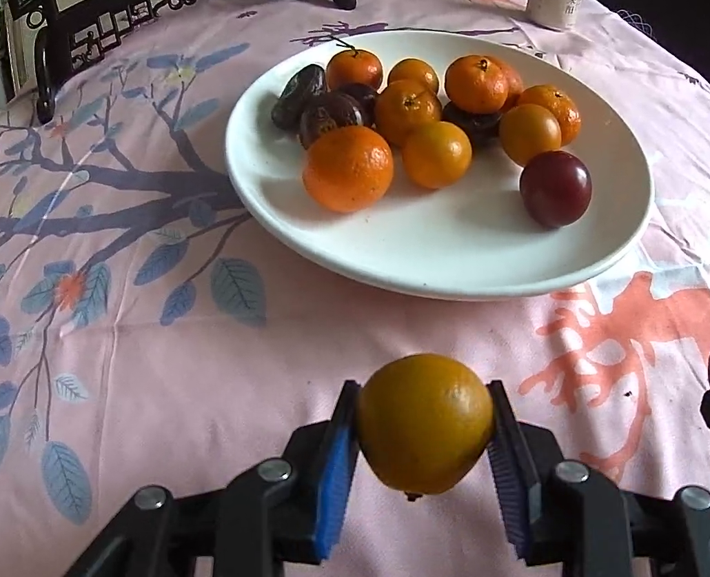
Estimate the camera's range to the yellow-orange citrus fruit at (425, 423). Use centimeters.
9.2 cm
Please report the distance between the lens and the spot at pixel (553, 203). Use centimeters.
19.0 cm
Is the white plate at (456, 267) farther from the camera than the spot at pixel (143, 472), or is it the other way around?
the white plate at (456, 267)
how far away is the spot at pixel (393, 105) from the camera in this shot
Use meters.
0.219 m
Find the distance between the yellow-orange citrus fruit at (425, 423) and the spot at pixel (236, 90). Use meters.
0.306 m
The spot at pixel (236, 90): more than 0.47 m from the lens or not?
no
